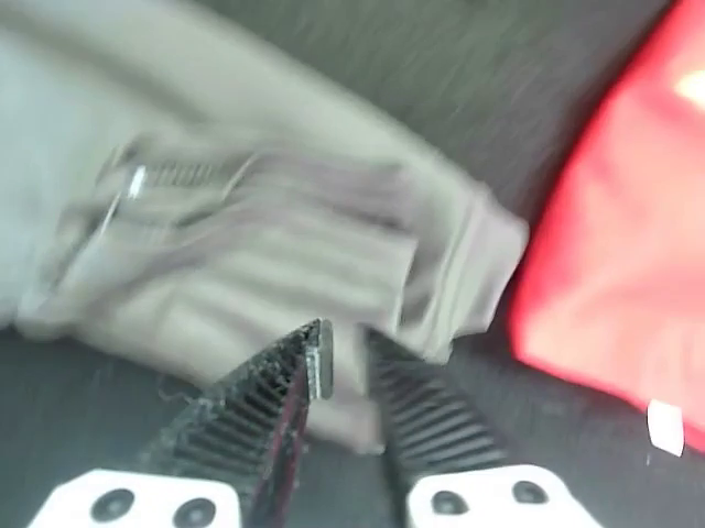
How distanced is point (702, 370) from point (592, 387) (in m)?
0.044

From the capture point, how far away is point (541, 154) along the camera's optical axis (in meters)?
0.204

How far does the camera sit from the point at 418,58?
0.192m

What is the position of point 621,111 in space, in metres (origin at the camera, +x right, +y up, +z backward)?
(0.103, 0.054, -0.188)

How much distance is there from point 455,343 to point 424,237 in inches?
2.15

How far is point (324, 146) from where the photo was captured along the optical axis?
0.614 ft

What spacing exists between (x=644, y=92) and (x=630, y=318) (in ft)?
0.276

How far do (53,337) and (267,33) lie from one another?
146 mm

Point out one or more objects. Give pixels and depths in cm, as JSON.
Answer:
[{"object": "grey shirt", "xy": [277, 231], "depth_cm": 19.1}, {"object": "red shirt", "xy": [617, 253], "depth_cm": 18.4}]

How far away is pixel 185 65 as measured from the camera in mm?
181

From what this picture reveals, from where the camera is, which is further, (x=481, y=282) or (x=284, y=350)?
(x=481, y=282)

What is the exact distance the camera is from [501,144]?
0.661 ft

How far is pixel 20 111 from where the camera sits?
18.3cm

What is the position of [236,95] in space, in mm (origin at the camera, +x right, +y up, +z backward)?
(-41, 59, -184)

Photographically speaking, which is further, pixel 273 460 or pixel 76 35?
pixel 76 35

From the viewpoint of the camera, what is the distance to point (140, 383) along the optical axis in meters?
0.209

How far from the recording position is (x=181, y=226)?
18.4 centimetres

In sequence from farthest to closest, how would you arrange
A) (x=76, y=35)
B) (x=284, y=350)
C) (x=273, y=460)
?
(x=76, y=35)
(x=284, y=350)
(x=273, y=460)
